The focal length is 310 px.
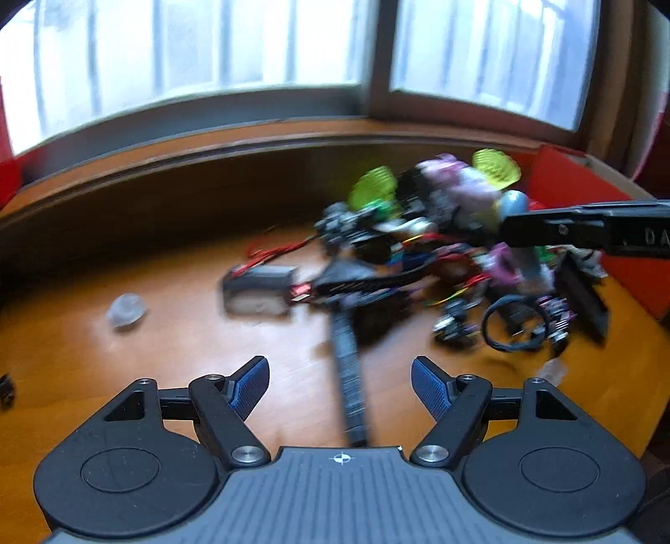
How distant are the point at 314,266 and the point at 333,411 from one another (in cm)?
15.7

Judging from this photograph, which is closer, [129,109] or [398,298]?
[398,298]

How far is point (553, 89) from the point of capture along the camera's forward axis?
645mm

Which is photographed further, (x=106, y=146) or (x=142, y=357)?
(x=106, y=146)

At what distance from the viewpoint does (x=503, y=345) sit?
240 millimetres

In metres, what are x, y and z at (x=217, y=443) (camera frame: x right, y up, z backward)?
(-0.029, -0.036, -0.061)

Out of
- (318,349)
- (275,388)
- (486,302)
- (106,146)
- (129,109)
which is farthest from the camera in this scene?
(129,109)

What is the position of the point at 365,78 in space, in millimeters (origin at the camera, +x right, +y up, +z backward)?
(33, 307, -391)

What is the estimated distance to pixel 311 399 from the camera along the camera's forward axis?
0.207 m

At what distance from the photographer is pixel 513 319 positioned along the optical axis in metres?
0.247

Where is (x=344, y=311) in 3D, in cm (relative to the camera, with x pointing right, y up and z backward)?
(0.0, -1.9, -23.6)

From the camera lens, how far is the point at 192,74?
15.36 inches

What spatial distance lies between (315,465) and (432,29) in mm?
750

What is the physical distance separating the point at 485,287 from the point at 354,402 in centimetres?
16.2

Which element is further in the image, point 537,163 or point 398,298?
point 537,163

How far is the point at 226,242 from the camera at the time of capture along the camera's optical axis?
336mm

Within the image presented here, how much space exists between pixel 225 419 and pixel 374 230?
0.244 meters

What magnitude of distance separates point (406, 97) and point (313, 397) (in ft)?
1.506

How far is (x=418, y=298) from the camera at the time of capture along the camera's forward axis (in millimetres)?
290

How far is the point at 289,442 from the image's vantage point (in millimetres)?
181

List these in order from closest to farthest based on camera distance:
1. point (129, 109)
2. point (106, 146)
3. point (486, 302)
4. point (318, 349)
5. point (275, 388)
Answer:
point (275, 388), point (318, 349), point (486, 302), point (106, 146), point (129, 109)

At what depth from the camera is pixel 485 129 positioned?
53.4 centimetres

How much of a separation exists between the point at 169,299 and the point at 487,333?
0.297m
